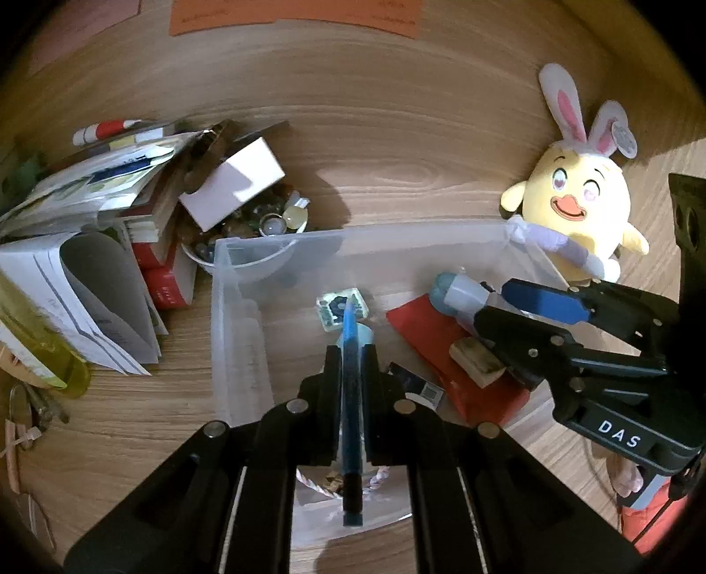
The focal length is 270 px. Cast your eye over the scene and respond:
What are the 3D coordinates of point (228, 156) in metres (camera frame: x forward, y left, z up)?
(0.152, 0.082, 0.086)

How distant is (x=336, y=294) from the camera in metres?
0.212

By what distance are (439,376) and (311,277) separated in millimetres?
120

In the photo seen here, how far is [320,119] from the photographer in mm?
210

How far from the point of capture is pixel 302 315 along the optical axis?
0.706 feet

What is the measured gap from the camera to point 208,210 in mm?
166

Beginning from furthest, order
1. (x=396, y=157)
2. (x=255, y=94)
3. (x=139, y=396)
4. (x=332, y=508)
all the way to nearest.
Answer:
(x=396, y=157), (x=255, y=94), (x=139, y=396), (x=332, y=508)

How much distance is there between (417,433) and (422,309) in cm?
16.9

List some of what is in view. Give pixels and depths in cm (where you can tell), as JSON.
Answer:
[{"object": "clear plastic bin", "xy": [219, 309]}, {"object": "white box", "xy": [234, 185], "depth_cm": 16.3}, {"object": "small square patterned tile", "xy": [342, 307]}, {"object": "blue pencil", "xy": [351, 375], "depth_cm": 11.3}, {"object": "red packet", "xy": [424, 335], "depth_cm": 20.8}]

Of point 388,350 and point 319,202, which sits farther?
point 319,202

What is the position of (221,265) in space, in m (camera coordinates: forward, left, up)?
(0.140, 0.073, 0.011)

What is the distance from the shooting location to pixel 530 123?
0.807 ft

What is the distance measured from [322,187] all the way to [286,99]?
0.100 m

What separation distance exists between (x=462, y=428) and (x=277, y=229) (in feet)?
0.588

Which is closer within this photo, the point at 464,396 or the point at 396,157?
the point at 464,396

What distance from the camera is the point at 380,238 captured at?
0.186 m

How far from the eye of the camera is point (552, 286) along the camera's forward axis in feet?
0.624

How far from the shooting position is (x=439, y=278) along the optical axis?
0.232m
